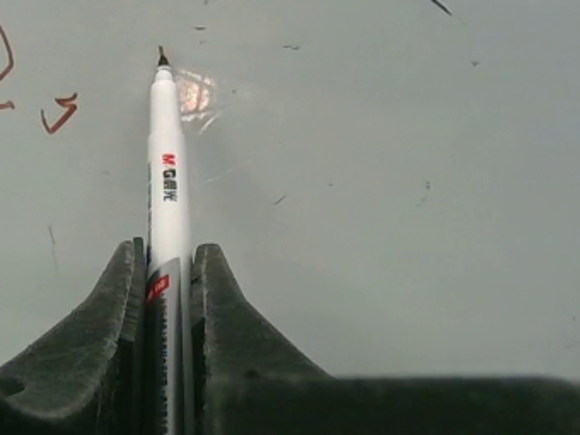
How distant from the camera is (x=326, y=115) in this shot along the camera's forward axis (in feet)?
0.626

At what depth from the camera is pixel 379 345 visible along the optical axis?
230 millimetres

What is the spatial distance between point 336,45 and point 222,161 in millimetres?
50

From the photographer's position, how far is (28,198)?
0.225 metres

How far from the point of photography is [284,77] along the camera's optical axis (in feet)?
0.614

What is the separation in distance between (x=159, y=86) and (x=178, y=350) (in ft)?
0.297

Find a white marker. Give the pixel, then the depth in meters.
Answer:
(166, 169), 0.155 meters

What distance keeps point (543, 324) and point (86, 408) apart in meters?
0.180

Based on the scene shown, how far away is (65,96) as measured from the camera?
202 mm

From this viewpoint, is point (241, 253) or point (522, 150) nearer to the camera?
point (522, 150)

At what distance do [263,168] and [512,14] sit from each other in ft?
0.260

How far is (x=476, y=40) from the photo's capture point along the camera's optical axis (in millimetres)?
174

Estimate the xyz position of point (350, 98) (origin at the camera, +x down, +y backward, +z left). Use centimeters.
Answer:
(-3.3, -18.7, -1.6)

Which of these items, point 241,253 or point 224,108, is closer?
point 224,108

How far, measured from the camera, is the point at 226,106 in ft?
0.638

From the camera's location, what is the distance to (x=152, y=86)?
7.69 inches

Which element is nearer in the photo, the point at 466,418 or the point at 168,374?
the point at 466,418

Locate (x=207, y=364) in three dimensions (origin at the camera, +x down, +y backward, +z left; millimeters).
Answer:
(18, -84, 10)
